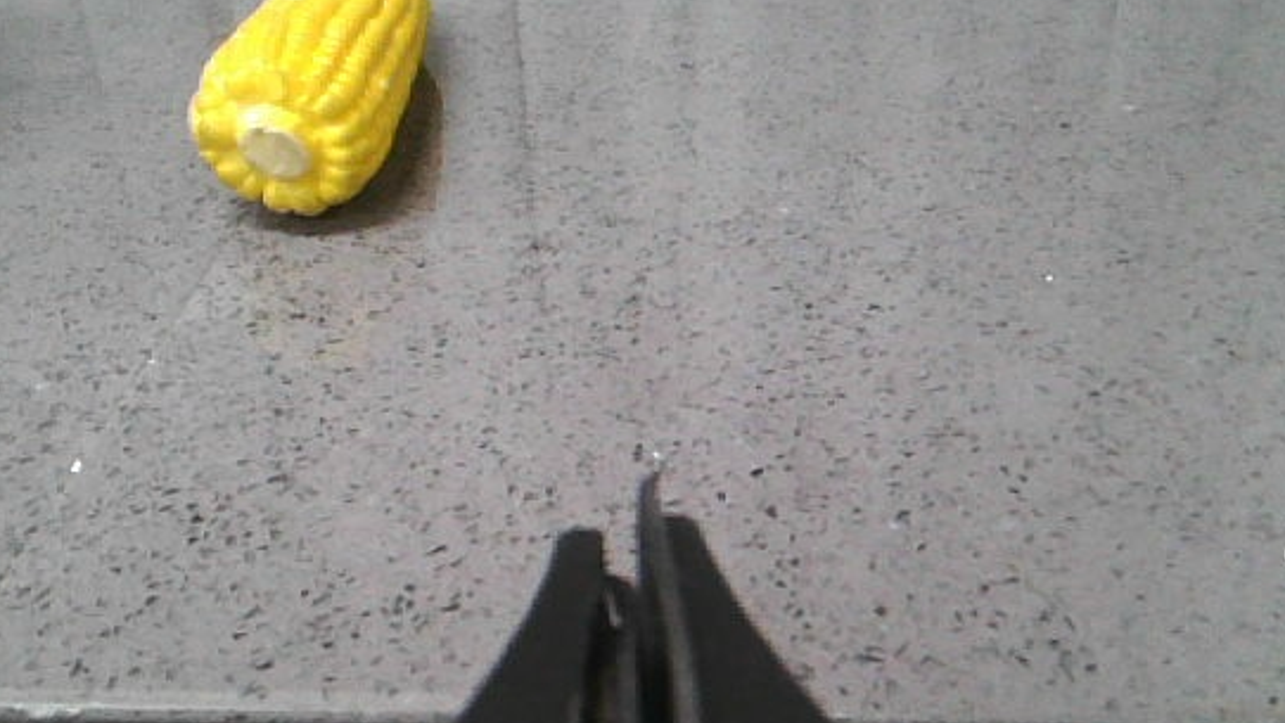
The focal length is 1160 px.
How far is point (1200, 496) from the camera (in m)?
0.22
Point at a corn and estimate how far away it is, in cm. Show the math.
Position in the image: (297, 107)
Edges: (232, 38), (403, 107)
Size in pixels = √((403 − 232)² + (107 − 38)²) = 184 px
Physical size ≈ 4.9 cm
Depth = focal length × physical size ÷ size in pixels = 1160 × 4.9 ÷ 184 = 30.9 cm
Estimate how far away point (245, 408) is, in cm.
25.2
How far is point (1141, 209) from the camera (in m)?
0.31
